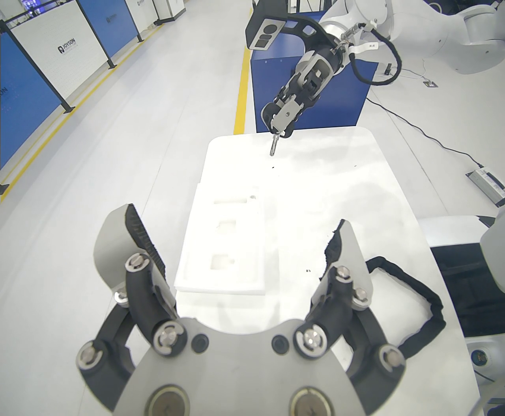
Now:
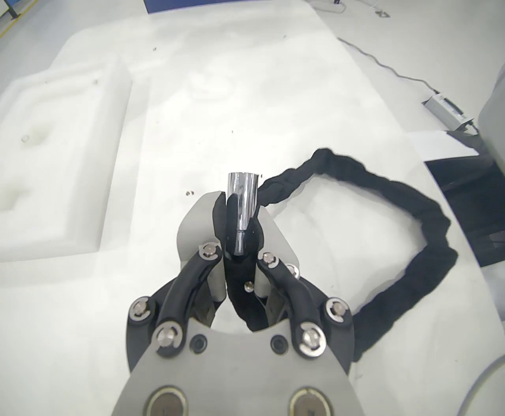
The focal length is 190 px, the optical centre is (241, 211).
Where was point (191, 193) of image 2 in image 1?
[308, 270]
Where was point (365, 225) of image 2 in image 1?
[401, 301]
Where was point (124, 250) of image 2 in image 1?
[278, 296]
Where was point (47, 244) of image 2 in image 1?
[252, 291]
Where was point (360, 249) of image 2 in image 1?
[397, 313]
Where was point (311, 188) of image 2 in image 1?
[372, 277]
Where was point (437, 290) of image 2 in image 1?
[435, 339]
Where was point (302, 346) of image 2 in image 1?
on the gripper
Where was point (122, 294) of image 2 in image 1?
[280, 318]
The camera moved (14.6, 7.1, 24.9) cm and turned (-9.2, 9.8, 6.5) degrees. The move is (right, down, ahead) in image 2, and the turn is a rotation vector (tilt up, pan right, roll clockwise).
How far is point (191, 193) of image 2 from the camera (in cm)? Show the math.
Same point in image 1: (308, 270)
Lens distortion: small
Corrected for the turn = (308, 270) rotated by (9.2, -9.8, -6.5) degrees = (276, 231)
Shift in x = 276 - 191 = 85 px
Pixels from centre = 276 - 241 = 35 px
Depth = (focal length * move right - pixels from centre * move ahead) / shift = (190 * 14.6 - 35 * 24.9) / 85 = (2774 - 871.5) / 85 = 1902.5 / 85 = 22.4 cm
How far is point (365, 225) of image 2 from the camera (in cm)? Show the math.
Same point in image 1: (401, 301)
Lens distortion: too large to triangulate
Estimated depth: about 19.2 cm
